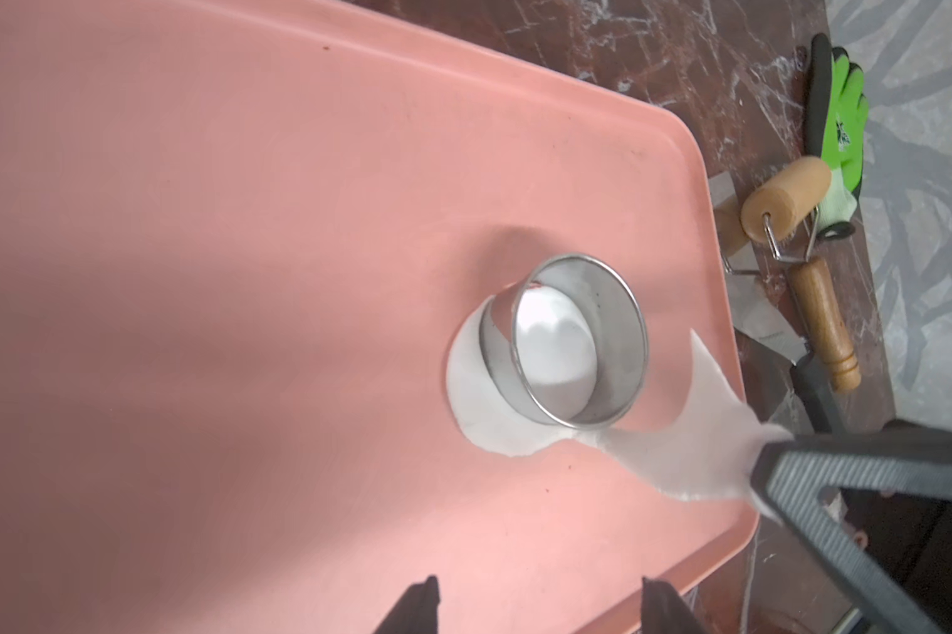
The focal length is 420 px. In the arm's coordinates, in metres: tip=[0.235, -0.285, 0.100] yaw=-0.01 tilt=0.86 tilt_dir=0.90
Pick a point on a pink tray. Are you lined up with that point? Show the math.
Pink tray: at (245, 186)
Spot straight below the gripper: (410, 538)
Gap right in the picture ≈ -0.063 m
Gap up in the picture ≈ 0.115 m
Picture right, in the arm's axes = (cos(yaw), sin(yaw)) = (cos(-0.01), sin(-0.01)) = (1.000, -0.010)
Picture up, in the arm's axes = (-sin(yaw), cos(yaw)) = (0.010, 1.000)
Move = gap right * picture right + gap up * picture up = -0.063 * (1.000, -0.010) + 0.115 * (0.010, 1.000) = (-0.062, 0.116) m
Target = tip + move = (0.235, -0.285) + (-0.062, 0.116) = (0.173, -0.169) m
Distance to move = sqrt((-0.062)^2 + 0.116^2) = 0.132 m
Lined up (within 0.02 m)? 0.132 >= 0.02, so no
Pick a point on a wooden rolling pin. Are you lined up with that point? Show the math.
Wooden rolling pin: at (789, 193)
Spot straight below the gripper: (410, 538)
Gap right in the picture ≈ 0.254 m
Gap up in the picture ≈ 0.201 m
Picture right, in the arm's axes = (cos(yaw), sin(yaw)) = (cos(-0.01), sin(-0.01)) = (1.000, -0.010)
Picture up, in the arm's axes = (-sin(yaw), cos(yaw)) = (0.010, 1.000)
Move = gap right * picture right + gap up * picture up = 0.254 * (1.000, -0.010) + 0.201 * (0.010, 1.000) = (0.256, 0.198) m
Target = tip + move = (0.235, -0.285) + (0.256, 0.198) = (0.491, -0.087) m
Distance to move = sqrt(0.256^2 + 0.198^2) = 0.324 m
Lined up (within 0.02 m)? 0.324 >= 0.02, so no
